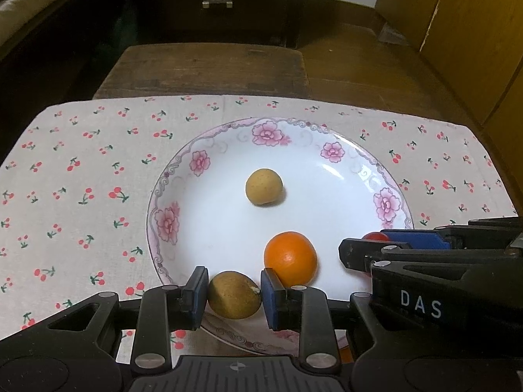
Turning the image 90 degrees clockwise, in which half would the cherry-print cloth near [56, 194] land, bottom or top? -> top
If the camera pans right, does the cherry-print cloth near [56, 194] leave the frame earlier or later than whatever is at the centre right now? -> earlier
